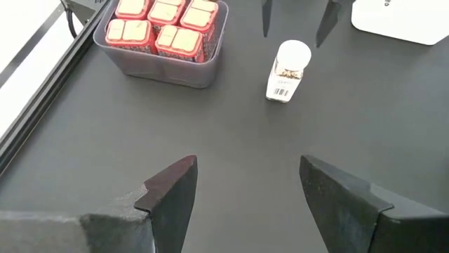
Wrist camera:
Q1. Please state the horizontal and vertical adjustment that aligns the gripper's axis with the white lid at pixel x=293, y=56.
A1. Go 3.2 inches to the right and 1.7 inches up.

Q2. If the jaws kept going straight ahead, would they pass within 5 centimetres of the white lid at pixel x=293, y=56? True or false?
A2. False

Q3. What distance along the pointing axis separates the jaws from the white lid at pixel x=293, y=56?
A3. It's 9.1 inches.

